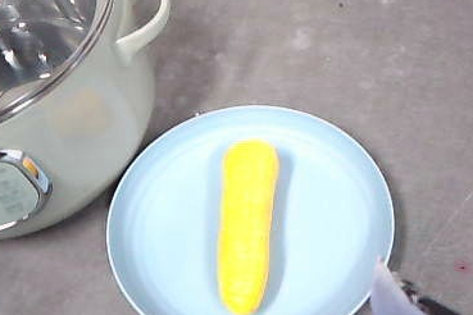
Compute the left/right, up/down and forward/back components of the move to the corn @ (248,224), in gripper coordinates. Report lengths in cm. right 4.8 centimetres, down 9.6 centimetres, forward 23.2 centimetres
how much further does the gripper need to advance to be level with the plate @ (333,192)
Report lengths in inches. 10.8 inches
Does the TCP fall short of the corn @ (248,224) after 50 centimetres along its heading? no
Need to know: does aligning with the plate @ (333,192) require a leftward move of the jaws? no
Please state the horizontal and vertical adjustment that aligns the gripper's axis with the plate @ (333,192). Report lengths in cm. right 11.6 centimetres, down 9.1 centimetres
